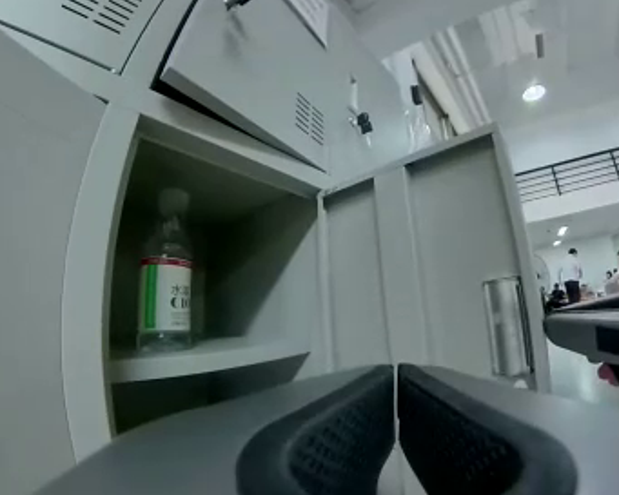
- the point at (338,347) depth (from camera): 35.9 cm.
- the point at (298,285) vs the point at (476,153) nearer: The point at (476,153).
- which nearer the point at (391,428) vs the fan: Fan not found.
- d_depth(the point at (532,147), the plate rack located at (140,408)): Not in the image.
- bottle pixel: (166,291)
